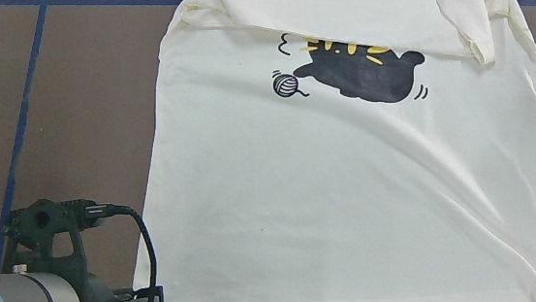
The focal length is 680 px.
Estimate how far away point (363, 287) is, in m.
0.77
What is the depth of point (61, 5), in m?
0.89
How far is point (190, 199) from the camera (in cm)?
80.0
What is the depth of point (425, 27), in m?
0.87
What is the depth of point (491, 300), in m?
0.76
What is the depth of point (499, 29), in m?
0.88
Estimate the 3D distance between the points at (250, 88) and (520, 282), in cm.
39.6
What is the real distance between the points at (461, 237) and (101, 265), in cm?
41.6
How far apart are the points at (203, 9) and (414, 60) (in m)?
0.28
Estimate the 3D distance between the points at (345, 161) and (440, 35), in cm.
20.2
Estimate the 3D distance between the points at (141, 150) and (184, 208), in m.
0.09
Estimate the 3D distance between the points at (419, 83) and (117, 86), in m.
0.38
